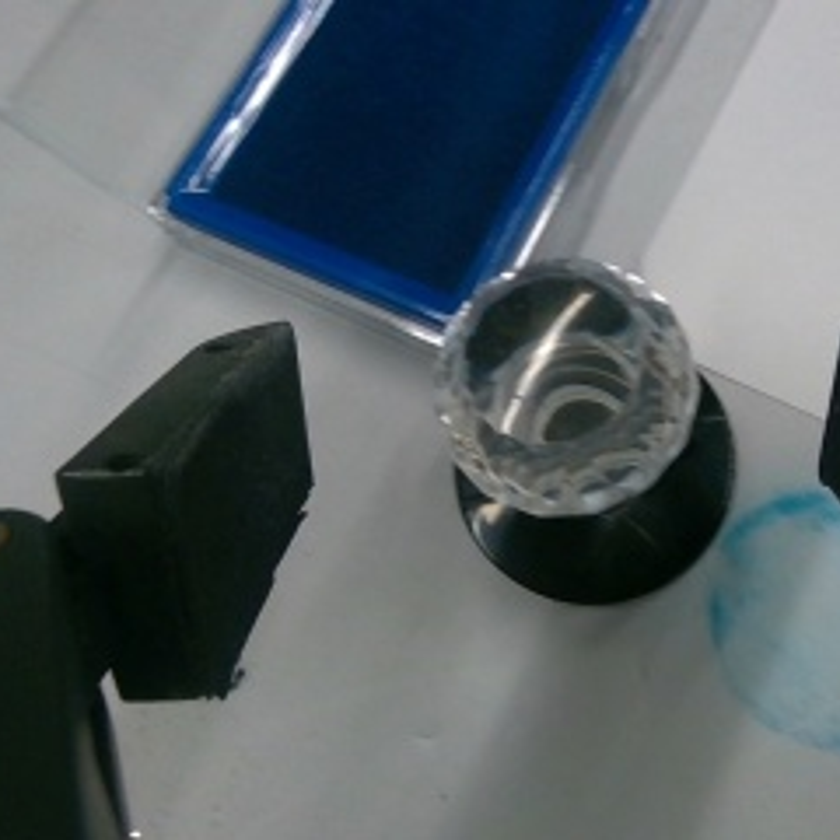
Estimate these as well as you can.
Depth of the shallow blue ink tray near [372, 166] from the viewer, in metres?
0.17 m.

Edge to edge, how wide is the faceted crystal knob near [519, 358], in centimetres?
Approximately 3 cm.

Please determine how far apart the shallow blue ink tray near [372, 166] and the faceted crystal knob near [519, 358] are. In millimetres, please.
Around 95 mm, point to point.

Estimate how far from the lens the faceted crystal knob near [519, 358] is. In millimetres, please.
Approximately 99 mm.

